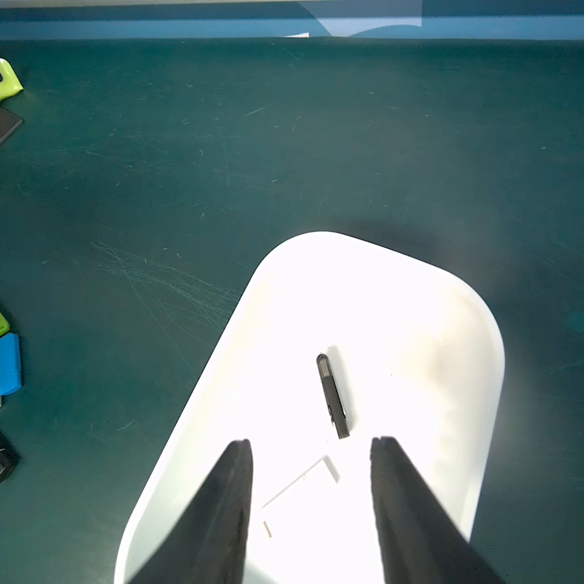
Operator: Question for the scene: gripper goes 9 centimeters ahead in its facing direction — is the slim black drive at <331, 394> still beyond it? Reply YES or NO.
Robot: YES
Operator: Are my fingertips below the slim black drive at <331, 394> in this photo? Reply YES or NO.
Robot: YES
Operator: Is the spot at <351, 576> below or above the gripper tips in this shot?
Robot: below
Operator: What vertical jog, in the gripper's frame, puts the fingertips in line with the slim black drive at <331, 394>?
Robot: down: 9.5 centimeters
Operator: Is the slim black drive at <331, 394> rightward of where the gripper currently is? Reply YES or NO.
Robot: YES
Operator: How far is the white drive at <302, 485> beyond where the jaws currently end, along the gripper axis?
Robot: 8.7 centimeters
